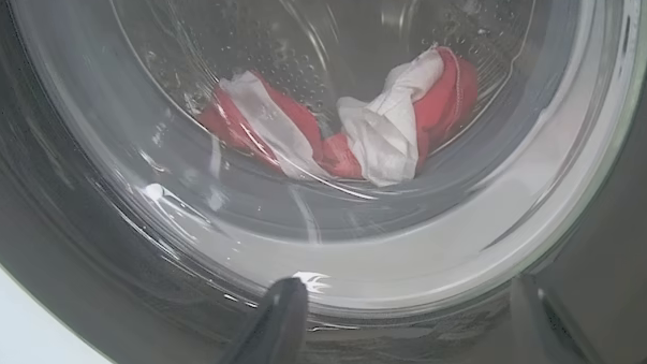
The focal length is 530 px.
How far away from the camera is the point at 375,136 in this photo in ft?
1.36

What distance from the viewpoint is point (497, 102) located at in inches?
14.03

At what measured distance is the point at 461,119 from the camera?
390 millimetres

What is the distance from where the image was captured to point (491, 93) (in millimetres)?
363

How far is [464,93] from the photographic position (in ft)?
1.27
